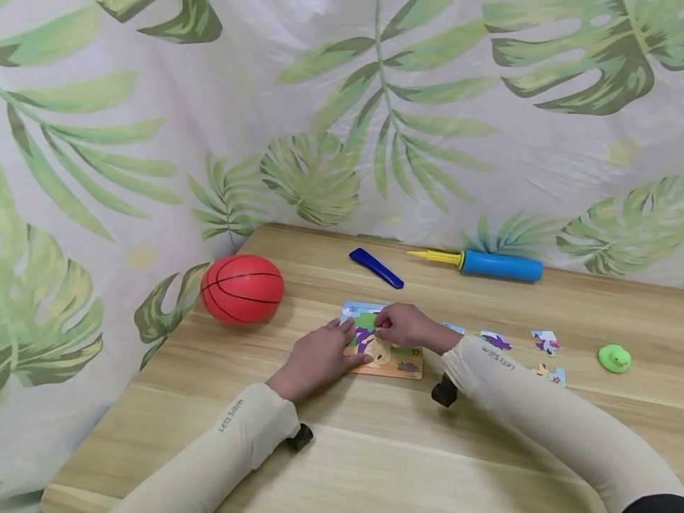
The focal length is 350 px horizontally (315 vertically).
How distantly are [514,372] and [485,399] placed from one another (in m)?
0.050

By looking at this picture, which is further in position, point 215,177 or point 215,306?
point 215,177

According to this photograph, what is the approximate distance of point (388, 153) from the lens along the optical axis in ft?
1.934

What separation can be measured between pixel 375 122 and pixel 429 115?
0.287 feet

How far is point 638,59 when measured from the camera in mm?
393

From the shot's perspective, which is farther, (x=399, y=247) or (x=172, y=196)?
(x=399, y=247)

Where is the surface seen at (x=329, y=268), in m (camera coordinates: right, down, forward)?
(-0.025, 0.027, 0.720)

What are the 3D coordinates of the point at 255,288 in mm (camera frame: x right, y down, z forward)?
(-134, 56, 569)

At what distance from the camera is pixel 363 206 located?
2.347 ft

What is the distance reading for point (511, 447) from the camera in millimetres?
444

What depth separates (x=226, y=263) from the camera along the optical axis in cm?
56.1

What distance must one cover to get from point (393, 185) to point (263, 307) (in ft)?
1.100

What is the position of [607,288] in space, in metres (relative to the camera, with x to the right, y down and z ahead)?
(0.549, 0.074, 0.649)

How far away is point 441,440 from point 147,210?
0.555 meters

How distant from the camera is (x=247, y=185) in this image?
752 mm

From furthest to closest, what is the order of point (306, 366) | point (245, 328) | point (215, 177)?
point (215, 177) > point (245, 328) > point (306, 366)

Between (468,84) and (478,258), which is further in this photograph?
(478,258)

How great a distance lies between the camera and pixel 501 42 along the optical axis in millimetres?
440

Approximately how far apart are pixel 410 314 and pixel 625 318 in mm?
443

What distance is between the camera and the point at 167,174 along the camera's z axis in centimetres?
57.2

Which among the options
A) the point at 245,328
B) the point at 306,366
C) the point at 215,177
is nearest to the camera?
the point at 306,366

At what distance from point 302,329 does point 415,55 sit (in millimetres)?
504

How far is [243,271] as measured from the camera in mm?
567
